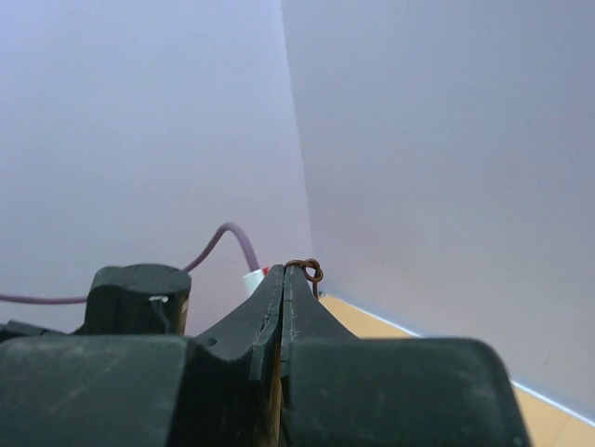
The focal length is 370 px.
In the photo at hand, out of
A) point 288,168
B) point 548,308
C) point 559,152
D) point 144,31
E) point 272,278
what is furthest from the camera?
point 288,168

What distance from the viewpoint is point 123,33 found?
57.3cm

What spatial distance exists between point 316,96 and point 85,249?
50.2cm

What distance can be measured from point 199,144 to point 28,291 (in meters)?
0.362

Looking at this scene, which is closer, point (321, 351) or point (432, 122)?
point (321, 351)

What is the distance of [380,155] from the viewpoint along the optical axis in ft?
2.133

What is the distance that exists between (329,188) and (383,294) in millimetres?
249

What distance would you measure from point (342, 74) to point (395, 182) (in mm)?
217

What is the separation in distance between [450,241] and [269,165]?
39.6cm

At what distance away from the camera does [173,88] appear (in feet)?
2.091

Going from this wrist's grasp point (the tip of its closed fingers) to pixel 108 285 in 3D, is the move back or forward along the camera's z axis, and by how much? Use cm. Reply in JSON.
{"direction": "forward", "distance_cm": 10.6}

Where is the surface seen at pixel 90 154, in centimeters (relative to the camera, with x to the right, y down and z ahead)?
(-32.9, -11.3, 57.5)

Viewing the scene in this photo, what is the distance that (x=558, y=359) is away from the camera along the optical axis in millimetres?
514

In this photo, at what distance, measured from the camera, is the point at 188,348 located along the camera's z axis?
0.034m

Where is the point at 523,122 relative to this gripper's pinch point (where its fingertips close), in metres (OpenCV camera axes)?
(0.286, -0.149, 0.306)

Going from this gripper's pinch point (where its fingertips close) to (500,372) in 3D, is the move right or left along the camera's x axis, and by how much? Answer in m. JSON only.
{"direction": "right", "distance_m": 0.023}

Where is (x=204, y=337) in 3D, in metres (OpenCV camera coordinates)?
(-0.020, 0.023, 0.077)

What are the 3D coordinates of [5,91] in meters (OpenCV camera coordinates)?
(-0.403, -0.184, 0.498)

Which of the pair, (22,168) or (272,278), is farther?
(22,168)

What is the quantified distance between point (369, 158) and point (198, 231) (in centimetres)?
35.1

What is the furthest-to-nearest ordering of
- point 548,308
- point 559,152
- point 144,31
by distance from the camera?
point 144,31, point 548,308, point 559,152

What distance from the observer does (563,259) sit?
0.469 metres

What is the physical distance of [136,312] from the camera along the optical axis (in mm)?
257

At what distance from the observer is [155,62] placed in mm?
612

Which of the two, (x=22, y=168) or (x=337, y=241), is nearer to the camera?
(x=22, y=168)

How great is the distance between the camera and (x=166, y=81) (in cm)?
62.9

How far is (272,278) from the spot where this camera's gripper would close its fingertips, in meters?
0.025
